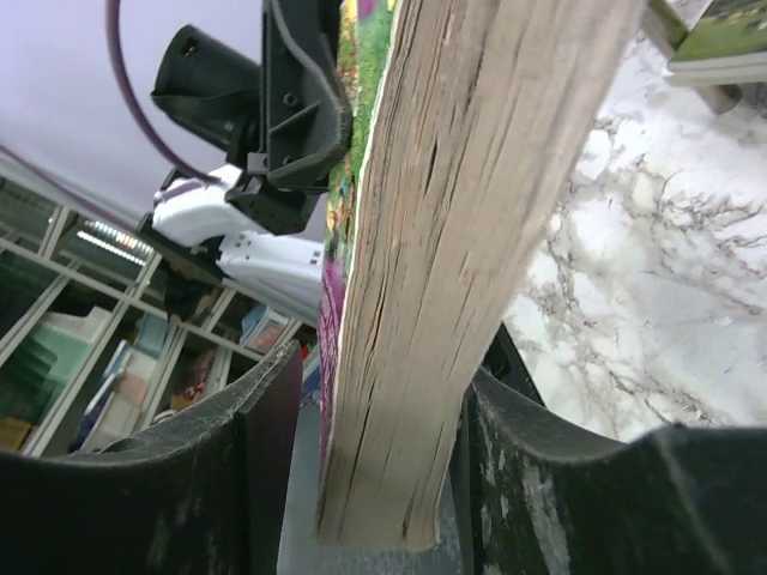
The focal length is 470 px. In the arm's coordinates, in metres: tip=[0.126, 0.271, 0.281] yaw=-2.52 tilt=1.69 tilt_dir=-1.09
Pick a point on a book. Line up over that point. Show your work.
Book: at (477, 96)
Spot straight below the gripper: (766, 563)
Gap right in the picture ≈ 0.080 m (measured parallel to the ground, though from here the point appears left of the landing spot)
Gap up in the picture ≈ -0.024 m (measured parallel to the ground, though from here the point appears above the landing spot)
Picture right, in the arm's axes = (cos(yaw), sin(yaw)) = (cos(-2.52), sin(-2.52)) = (-0.813, -0.582)
Picture up, in the arm's axes = (-sin(yaw), cos(yaw)) = (0.582, -0.813)
Move = gap right * picture right + gap up * picture up = 0.080 * (-0.813, -0.582) + (-0.024) * (0.582, -0.813) = (-0.079, -0.027) m
Goal = tip + move = (0.126, 0.271) + (-0.079, -0.027) = (0.047, 0.244) m
Length of the move = sqrt((-0.079)^2 + (-0.027)^2) = 0.083 m
Lined up already (within 0.02 m)? 0.083 >= 0.02, so no
